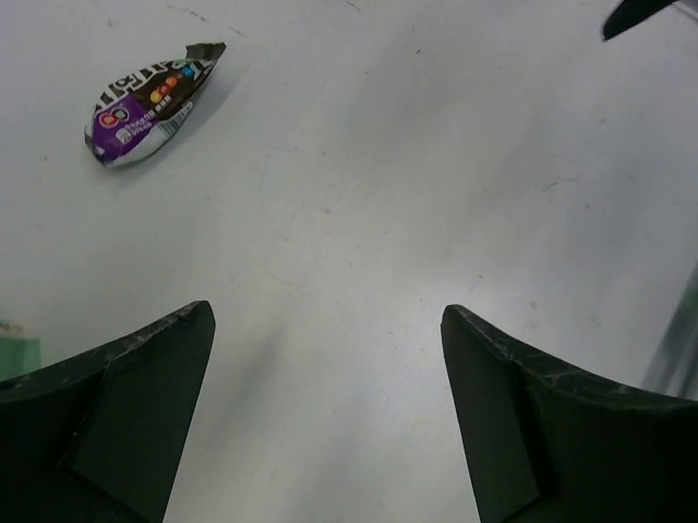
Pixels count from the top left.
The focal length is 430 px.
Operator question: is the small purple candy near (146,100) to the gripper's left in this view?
Yep

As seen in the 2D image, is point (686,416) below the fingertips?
Yep

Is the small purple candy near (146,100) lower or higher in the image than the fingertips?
Higher

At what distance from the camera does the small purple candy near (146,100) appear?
30.1 centimetres

